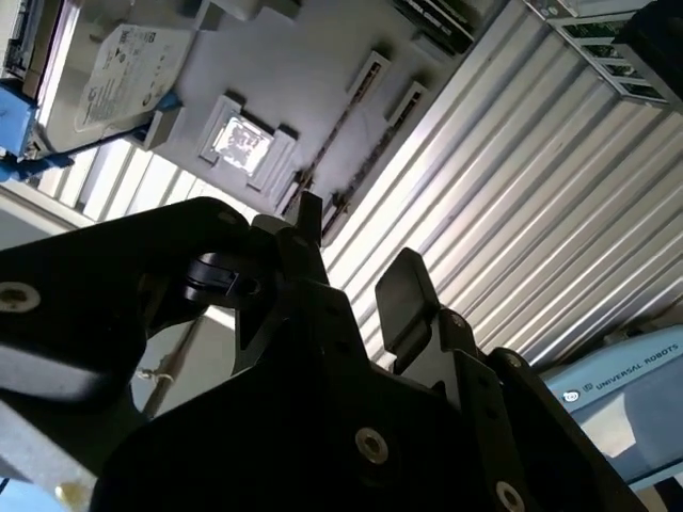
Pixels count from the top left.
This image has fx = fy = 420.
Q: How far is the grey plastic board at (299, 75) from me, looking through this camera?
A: Approximately 12.3 inches
